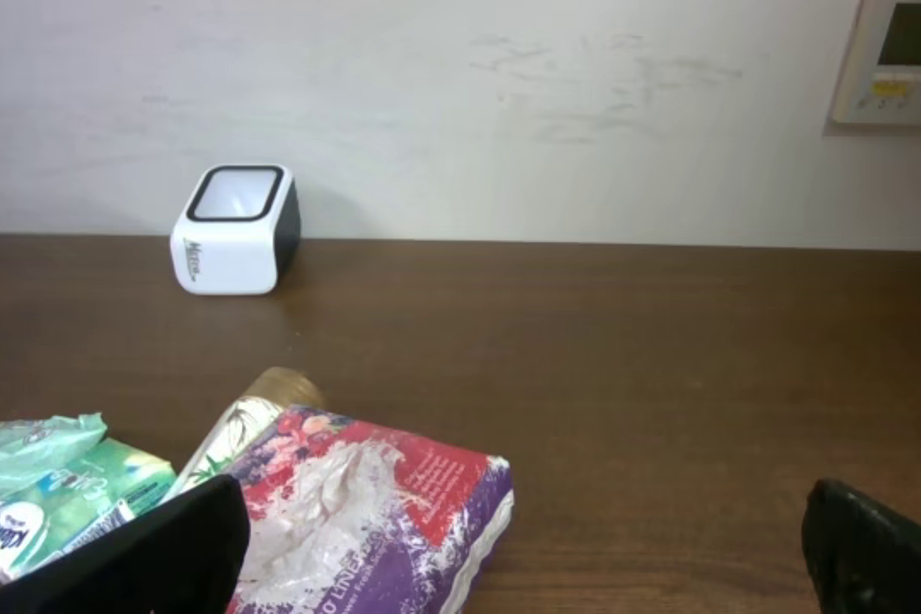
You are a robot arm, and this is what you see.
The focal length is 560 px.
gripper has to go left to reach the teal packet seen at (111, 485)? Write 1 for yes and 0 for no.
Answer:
1
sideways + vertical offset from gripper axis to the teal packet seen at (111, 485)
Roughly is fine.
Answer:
It's 20 centimeters left and 12 centimeters down in the gripper's frame.
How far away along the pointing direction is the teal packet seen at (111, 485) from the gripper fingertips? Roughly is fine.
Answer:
About 13 centimeters, forward only.
